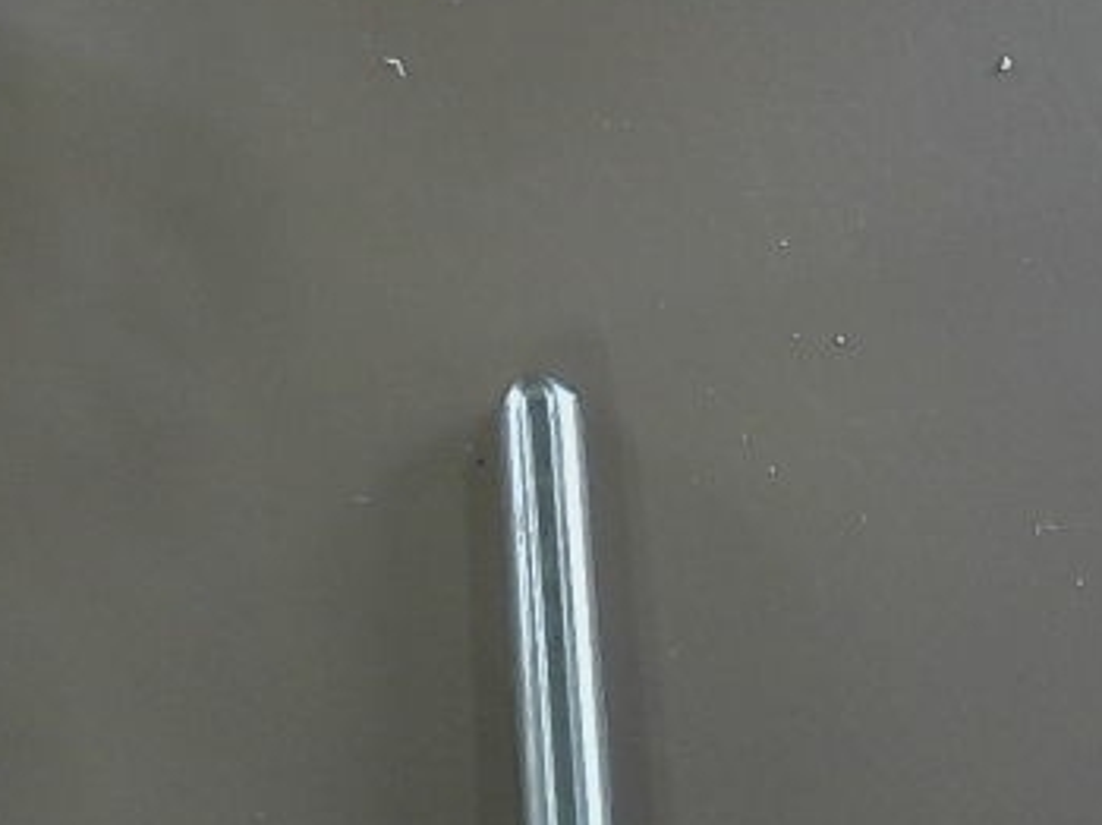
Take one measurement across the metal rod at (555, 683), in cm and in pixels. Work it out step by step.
Physical span ≈ 2.2 cm
Endpoints: (516, 686), (601, 681)
Span in the image = √((601 − 516)² + (686 − 681)²) = 85 px
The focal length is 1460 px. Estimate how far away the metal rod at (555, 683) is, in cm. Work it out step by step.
Depth = focal length × physical span / span in the image = 1460 × 2.2 / 85 = 37.8 cm
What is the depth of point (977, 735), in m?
0.387
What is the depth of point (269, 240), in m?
0.411
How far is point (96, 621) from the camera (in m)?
0.387
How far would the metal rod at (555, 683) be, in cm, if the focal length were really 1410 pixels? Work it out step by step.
Depth = focal length × physical span / span in the image = 1410 × 2.2 / 85 = 36.5 cm
